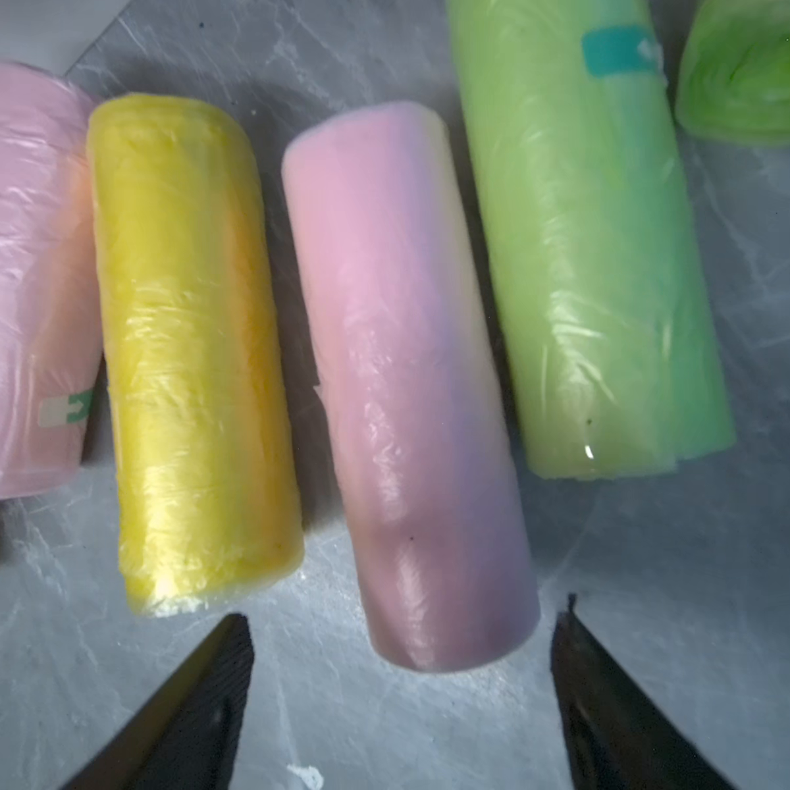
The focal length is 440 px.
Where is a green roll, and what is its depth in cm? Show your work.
Pixel: (605, 319)
Edges: (489, 248), (691, 210)
Apparent size = sqrt((691 - 489)^2 + (248 - 210)^2) = 206 px
True size: about 4.5 cm
Distance from the camera = focal length * true size / apparent size = 440 * 4.5 / 206 = 9.6 cm
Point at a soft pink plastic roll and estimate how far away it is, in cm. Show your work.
Pixel: (425, 470)
Edges: (325, 407), (495, 372)
Apparent size = sqrt((495 - 325)^2 + (407 - 372)^2) = 174 px
True size: about 4.4 cm
Distance from the camera = focal length * true size / apparent size = 440 * 4.4 / 174 = 11.1 cm
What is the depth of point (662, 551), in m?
0.135
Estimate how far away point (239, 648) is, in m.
0.090
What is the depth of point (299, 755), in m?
0.158
